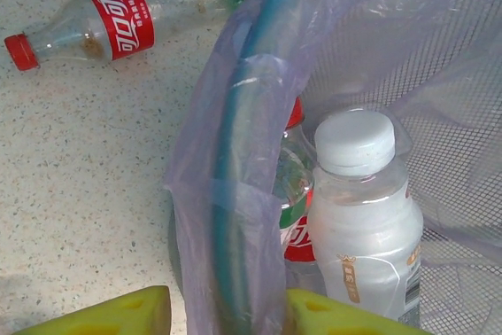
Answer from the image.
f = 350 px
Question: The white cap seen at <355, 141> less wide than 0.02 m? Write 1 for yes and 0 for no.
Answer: 0

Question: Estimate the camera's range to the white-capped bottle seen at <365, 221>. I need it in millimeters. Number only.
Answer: 196

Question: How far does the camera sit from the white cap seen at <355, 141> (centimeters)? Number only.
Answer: 18.3

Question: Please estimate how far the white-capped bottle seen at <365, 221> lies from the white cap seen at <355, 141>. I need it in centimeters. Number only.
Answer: 4.7

